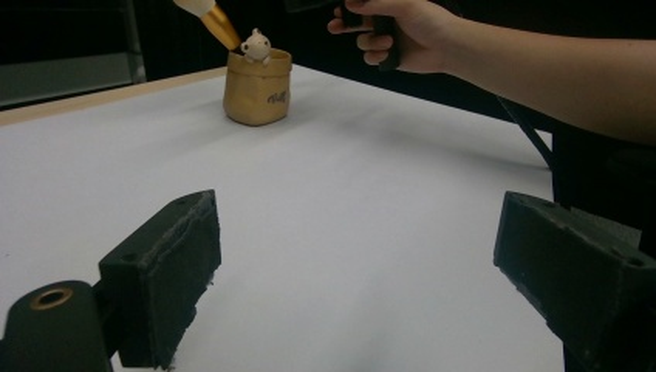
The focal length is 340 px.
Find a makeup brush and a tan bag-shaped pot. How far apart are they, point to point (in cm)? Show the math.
Makeup brush: pixel (217, 28), depth ~ 35.6 cm
Tan bag-shaped pot: pixel (256, 96), depth ~ 38.8 cm
Difference in the image plane ~ 7.3 cm
Depth difference = 38.8 - 35.6 = 3.2 cm
Straight-line distance = sqrt(difference in the image plane**2 + depth difference**2) = sqrt(7.3**2 + 3.2**2) = 8.0 cm
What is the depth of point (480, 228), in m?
0.291
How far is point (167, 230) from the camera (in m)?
0.073
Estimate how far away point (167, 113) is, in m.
0.406
